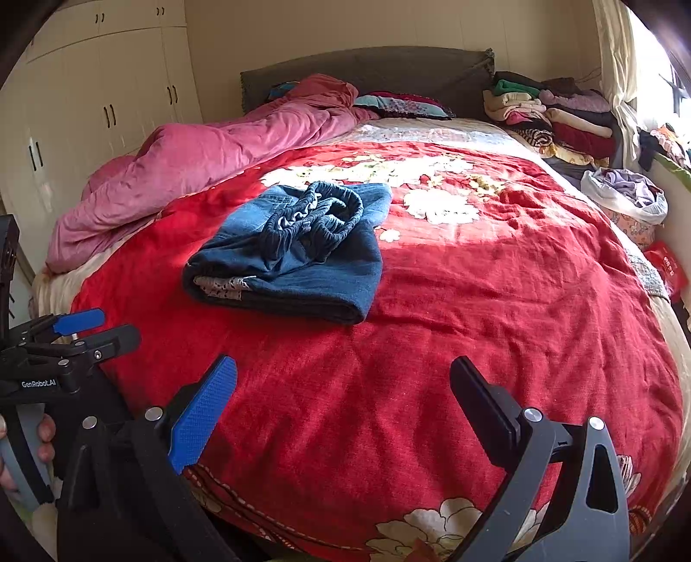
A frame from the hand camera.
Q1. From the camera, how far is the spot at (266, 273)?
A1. About 9.1 inches.

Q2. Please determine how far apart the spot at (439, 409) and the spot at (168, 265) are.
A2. About 13.9 inches.

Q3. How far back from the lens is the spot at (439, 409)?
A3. About 5.7 inches.

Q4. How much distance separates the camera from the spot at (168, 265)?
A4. About 11.9 inches.

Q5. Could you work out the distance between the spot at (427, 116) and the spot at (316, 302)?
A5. About 64.9 inches.

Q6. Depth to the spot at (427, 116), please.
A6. About 52.9 inches.

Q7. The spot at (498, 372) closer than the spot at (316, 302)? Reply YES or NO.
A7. YES.

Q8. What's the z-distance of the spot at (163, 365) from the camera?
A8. About 7.7 inches.

